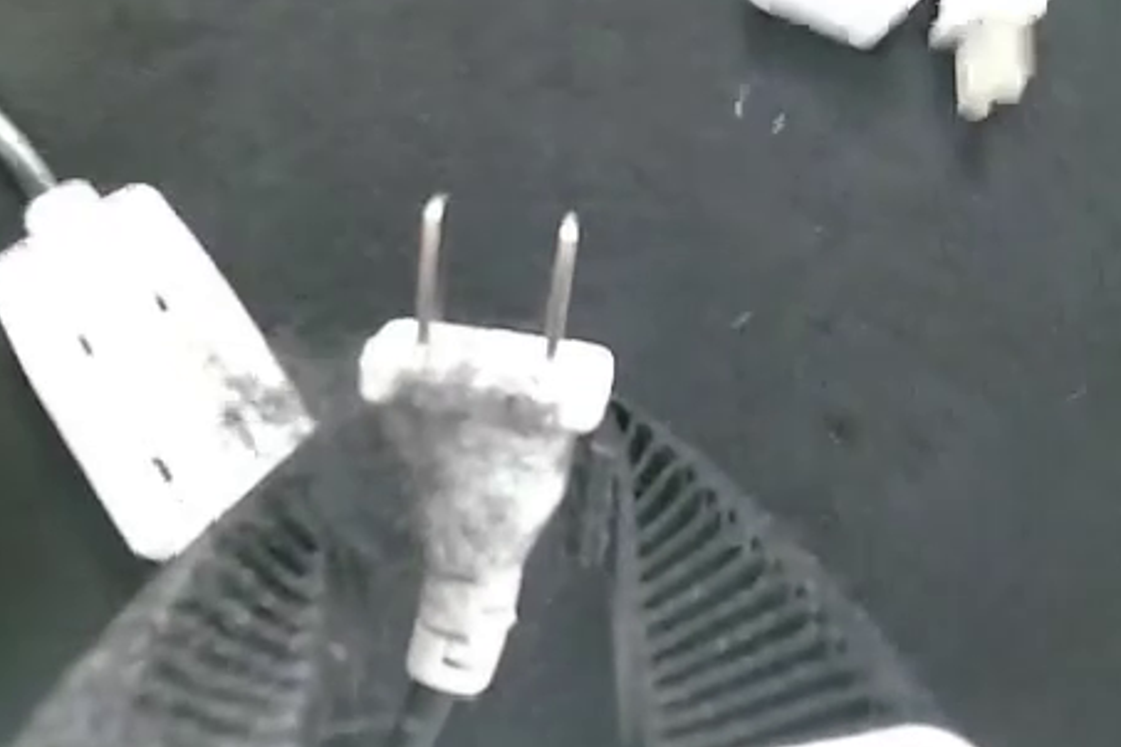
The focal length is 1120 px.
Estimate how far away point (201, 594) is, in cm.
8.9
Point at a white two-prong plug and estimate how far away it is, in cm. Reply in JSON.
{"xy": [481, 414], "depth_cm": 11.1}
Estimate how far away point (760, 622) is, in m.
0.091
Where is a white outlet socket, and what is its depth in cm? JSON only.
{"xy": [139, 359], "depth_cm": 16.3}
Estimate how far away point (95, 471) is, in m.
0.159
